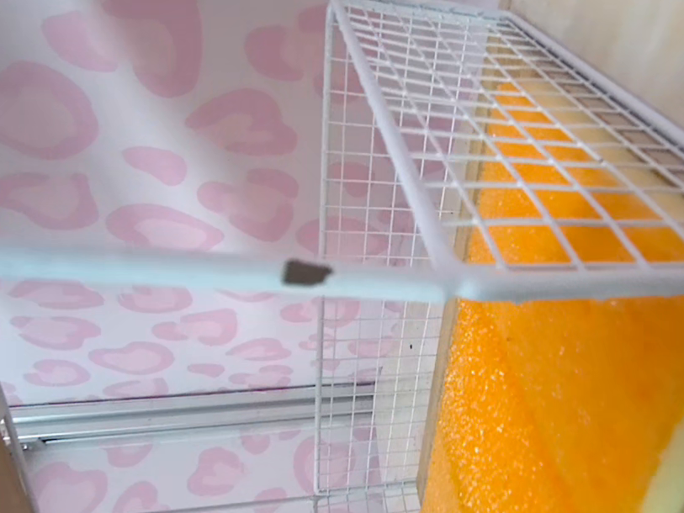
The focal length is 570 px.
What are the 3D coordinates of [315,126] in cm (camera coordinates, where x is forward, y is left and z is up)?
(38.8, 1.3, 7.8)

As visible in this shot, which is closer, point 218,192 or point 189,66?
point 189,66

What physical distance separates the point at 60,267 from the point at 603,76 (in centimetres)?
16.2

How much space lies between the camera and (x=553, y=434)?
0.140 meters

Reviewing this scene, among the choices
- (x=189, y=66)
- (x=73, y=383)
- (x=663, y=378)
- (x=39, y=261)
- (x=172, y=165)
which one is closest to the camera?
(x=39, y=261)

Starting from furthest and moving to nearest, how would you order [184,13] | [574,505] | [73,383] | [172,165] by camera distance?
[73,383] → [172,165] → [184,13] → [574,505]

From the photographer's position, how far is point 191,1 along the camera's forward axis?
0.323 m

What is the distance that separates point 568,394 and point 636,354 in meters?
0.029

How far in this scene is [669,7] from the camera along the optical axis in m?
0.143

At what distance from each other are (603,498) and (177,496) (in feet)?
2.084

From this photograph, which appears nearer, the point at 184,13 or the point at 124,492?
the point at 184,13

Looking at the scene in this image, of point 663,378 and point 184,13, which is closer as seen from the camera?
point 663,378

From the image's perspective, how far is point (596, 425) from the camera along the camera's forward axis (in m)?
0.121

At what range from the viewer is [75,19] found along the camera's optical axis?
1.099ft

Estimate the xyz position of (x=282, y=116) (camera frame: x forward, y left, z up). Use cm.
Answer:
(38.1, 3.3, 8.2)

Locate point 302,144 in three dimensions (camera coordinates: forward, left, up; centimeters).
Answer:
(40.0, 2.2, 6.9)

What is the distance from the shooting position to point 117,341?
59.8 centimetres

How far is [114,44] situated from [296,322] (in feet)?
0.995

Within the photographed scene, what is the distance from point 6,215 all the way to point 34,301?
10.5cm

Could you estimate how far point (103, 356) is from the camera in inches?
24.41

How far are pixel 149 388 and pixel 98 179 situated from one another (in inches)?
12.52

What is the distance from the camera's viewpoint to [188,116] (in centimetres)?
38.3

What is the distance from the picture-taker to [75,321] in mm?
565
